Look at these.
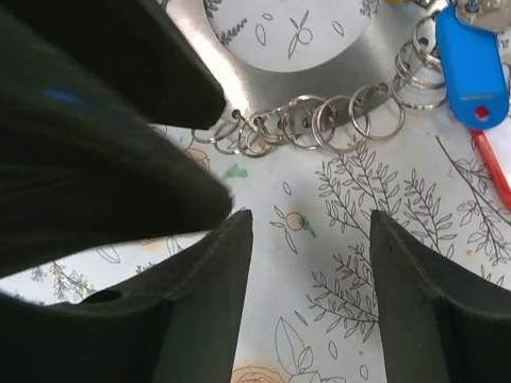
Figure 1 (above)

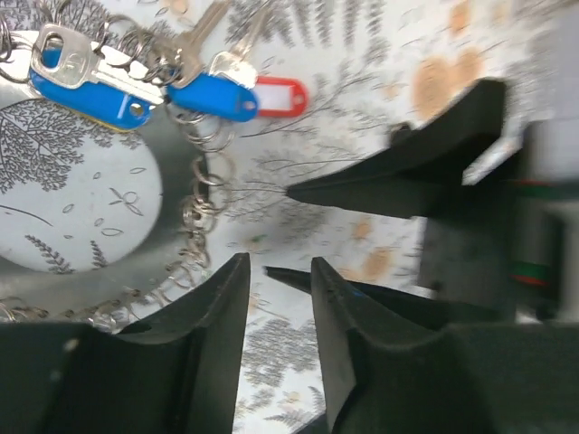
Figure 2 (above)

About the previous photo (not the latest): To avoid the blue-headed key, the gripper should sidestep left.
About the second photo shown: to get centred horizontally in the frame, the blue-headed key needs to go right.
